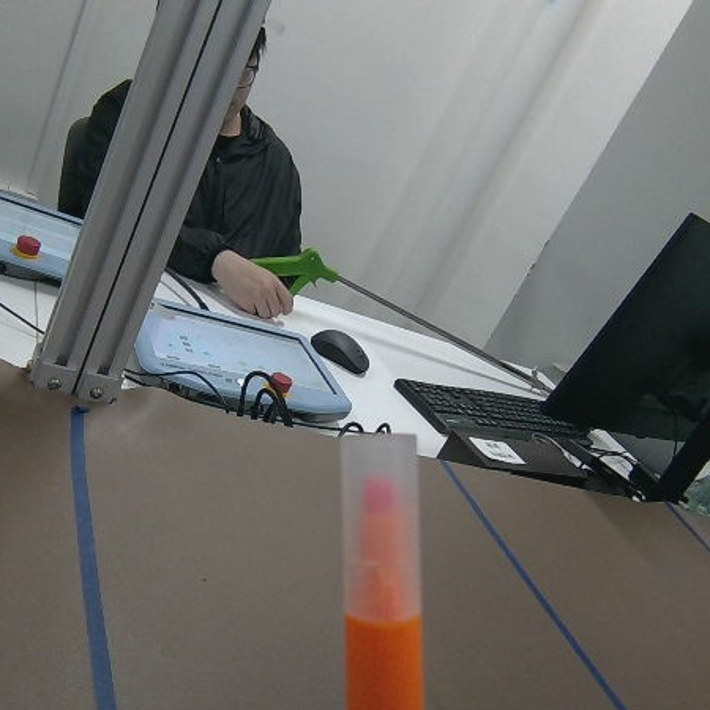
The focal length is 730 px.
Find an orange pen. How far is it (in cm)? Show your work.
Location: (381, 464)
Edge pixels: (345, 597), (419, 596)
Size in the image = sqrt((419 - 345)**2 + (597 - 596)**2) = 74 px
True size ~ 1.5 cm
Depth = focal length * true size / size in the image = 730 * 1.5 / 74 = 14.8 cm
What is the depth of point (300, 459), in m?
0.665
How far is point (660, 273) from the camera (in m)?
0.927
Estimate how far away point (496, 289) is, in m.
2.434
